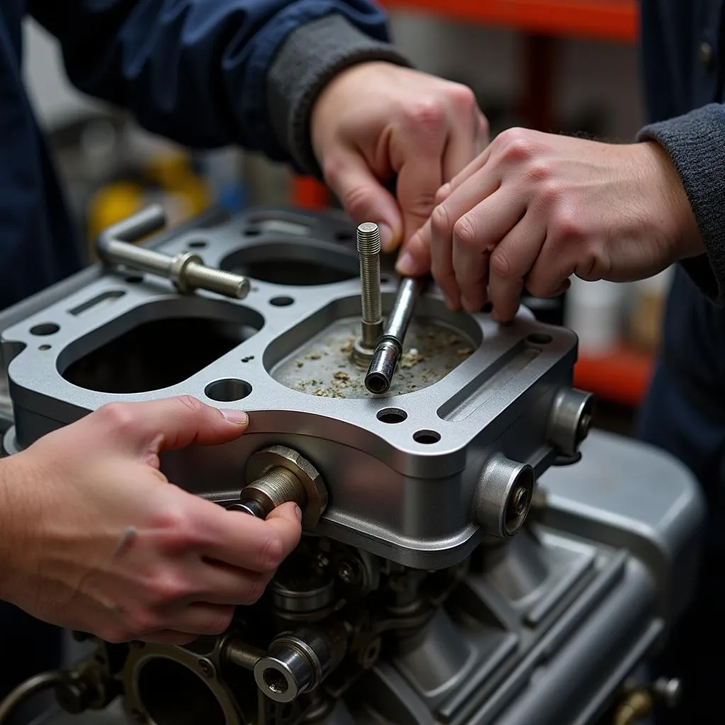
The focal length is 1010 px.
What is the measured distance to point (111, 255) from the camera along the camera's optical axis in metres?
0.71

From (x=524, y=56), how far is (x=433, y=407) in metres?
1.66

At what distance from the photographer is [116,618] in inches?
19.1

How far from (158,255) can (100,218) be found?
53.8 inches

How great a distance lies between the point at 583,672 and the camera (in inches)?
26.7

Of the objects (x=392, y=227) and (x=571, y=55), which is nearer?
(x=392, y=227)

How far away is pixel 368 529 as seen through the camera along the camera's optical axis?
0.52 m

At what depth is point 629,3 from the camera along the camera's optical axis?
1507 mm

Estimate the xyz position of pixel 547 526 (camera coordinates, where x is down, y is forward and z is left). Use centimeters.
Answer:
(13, 81, -15)

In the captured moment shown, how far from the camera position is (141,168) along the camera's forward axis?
219 cm

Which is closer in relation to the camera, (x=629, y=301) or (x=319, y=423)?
(x=319, y=423)

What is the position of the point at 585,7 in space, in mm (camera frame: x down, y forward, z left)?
(-534, 1522, -335)

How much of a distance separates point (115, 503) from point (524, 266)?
28 centimetres

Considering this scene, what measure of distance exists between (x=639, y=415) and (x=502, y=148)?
62cm

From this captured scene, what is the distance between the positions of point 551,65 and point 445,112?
1.36 m

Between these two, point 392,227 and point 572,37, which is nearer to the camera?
point 392,227

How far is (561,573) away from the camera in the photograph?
0.73 m

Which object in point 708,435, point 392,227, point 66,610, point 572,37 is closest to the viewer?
point 66,610

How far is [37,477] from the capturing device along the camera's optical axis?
0.49 m

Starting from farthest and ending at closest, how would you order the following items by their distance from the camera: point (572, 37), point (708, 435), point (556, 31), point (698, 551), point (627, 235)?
point (572, 37), point (556, 31), point (708, 435), point (698, 551), point (627, 235)

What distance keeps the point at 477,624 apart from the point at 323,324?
0.23 metres

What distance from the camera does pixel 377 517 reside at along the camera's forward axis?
0.52 meters

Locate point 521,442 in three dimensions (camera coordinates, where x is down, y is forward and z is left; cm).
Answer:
(5, 57, -9)
